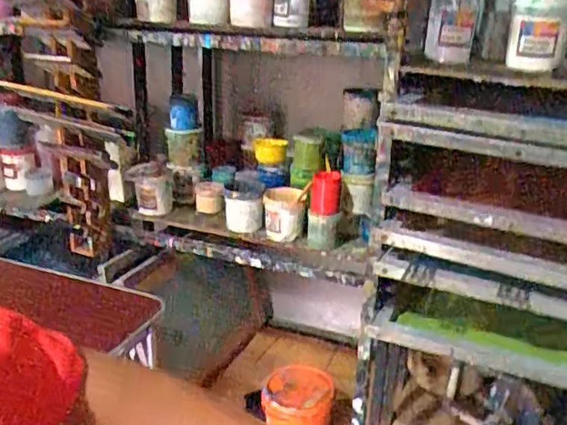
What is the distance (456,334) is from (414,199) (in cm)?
32.9

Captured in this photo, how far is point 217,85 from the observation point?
192.2cm

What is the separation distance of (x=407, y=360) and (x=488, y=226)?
38.88 inches

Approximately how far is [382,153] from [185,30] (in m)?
0.65

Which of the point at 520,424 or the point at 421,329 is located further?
the point at 520,424

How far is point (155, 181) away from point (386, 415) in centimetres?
108.2

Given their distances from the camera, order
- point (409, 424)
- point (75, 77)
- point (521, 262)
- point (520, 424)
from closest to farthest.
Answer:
point (521, 262)
point (75, 77)
point (520, 424)
point (409, 424)

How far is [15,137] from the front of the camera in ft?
5.84

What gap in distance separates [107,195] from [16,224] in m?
0.35

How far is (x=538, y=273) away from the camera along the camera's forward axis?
1020mm

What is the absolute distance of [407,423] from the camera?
1885 mm

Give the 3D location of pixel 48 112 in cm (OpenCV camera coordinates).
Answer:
(-61.7, -26.2, 150.8)

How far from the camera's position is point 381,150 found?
1054 millimetres

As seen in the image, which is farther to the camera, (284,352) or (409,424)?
(284,352)

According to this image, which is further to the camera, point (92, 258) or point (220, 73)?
point (220, 73)

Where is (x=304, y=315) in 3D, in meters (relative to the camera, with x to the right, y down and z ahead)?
(0.085, 0.417, 2.327)

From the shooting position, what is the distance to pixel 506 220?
1013 mm

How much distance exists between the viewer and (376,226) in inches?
44.86

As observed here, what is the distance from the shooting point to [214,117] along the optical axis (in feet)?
6.58

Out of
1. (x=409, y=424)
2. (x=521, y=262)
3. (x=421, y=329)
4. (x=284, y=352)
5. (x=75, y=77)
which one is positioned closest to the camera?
(x=521, y=262)

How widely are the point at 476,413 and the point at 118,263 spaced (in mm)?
1176

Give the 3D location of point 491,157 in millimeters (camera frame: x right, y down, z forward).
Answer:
(337, -89, 934)

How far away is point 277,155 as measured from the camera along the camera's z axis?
1779 mm
